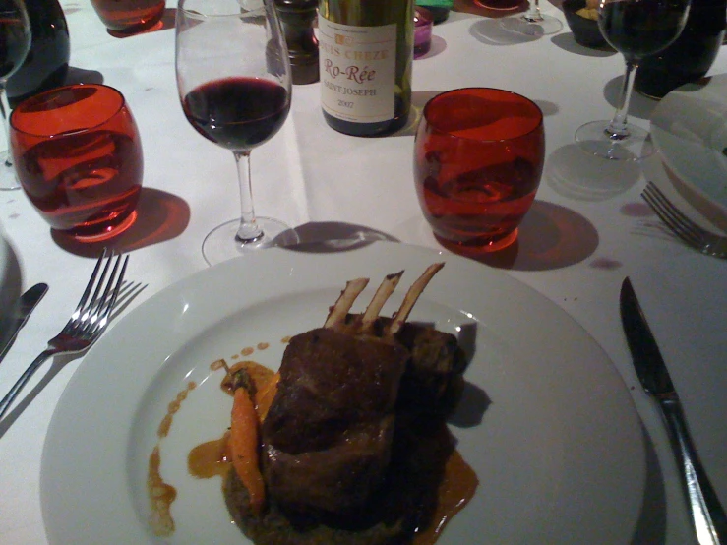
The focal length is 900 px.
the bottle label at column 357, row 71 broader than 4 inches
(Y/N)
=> N
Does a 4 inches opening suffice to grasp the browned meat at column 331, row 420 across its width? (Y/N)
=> Y
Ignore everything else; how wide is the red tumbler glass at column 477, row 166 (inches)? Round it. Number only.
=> 3
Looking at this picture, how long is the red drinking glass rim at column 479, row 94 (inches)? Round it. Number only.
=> 3
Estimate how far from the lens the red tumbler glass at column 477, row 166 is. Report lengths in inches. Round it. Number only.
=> 22
